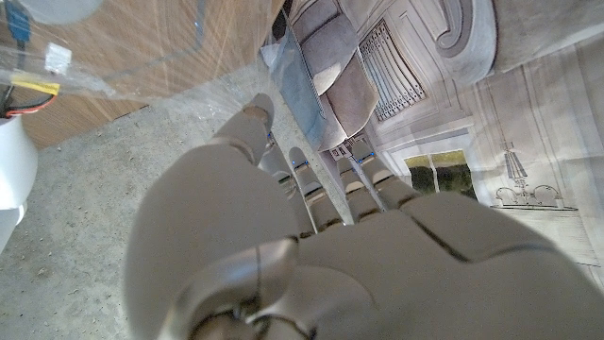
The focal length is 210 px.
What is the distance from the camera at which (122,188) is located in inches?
24.94

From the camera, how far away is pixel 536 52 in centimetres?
31.4

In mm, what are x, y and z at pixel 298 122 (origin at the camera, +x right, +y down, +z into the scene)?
(5, -202, 873)

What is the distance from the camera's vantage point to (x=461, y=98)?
0.410 metres

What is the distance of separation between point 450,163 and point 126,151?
0.888 m

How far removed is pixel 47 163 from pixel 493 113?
1.042 m

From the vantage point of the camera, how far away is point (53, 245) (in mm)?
559

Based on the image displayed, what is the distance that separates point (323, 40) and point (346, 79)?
4.58 inches

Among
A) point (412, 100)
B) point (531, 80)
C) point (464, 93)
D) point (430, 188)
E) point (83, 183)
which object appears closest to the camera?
point (531, 80)

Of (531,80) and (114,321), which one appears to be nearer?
(531,80)

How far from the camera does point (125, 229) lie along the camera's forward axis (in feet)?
2.061

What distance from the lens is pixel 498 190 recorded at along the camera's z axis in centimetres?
40.9

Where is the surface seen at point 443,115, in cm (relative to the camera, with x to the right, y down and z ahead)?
(31.2, -11.7, 45.1)

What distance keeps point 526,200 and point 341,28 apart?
512 millimetres

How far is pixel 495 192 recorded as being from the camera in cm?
41.4

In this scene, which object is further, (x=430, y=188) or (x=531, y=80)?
(x=430, y=188)

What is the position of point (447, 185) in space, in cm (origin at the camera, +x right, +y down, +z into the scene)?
(35.6, 2.3, 49.9)

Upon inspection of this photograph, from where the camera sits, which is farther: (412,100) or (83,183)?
(83,183)

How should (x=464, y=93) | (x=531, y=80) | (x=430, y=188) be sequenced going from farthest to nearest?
(x=430, y=188) → (x=464, y=93) → (x=531, y=80)

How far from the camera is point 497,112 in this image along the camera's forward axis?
1.209 feet

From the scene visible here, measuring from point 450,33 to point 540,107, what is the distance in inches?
6.99

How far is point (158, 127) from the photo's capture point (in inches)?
27.15

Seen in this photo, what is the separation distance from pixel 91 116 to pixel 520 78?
3.028ft
